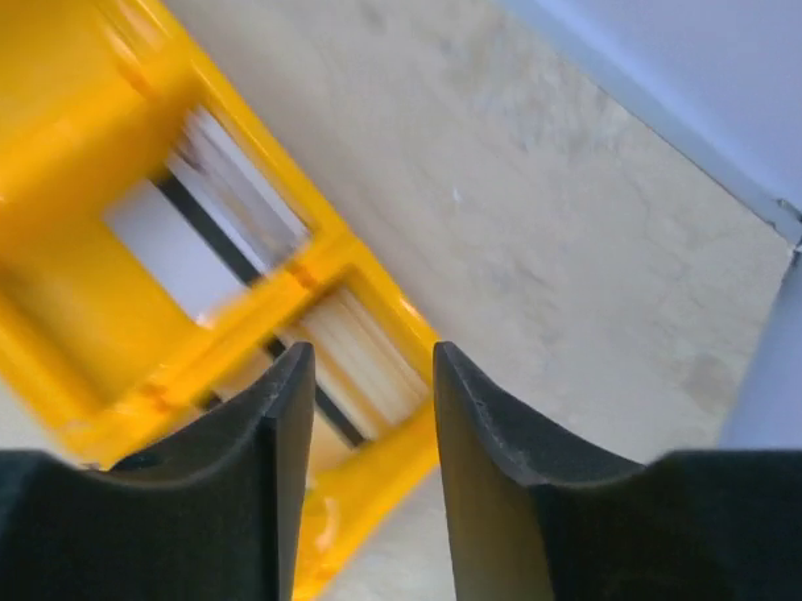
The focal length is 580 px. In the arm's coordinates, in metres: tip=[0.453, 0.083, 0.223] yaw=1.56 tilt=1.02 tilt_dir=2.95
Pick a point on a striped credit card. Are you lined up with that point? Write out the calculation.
Striped credit card: pixel (206, 224)
Where the gripper would land, going straight down: (277, 351)
Error right in the picture ≈ -0.044 m
Error up in the picture ≈ 0.073 m
Picture right, in the arm's axes = (cos(yaw), sin(yaw)) = (cos(1.56), sin(1.56)) = (0.011, 1.000)
Picture up, in the arm's axes = (-sin(yaw), cos(yaw)) = (-1.000, 0.011)
Move = error right · picture right + error up · picture up = -0.044 · (0.011, 1.000) + 0.073 · (-1.000, 0.011) = (-0.073, -0.043) m
New position = tip + move = (0.453, 0.083) + (-0.073, -0.043) = (0.380, 0.040) m
Distance to move = √((-0.073)² + (-0.043)²) = 0.085 m
Lined up (within 0.02 m)? 0.085 ≥ 0.02, so no
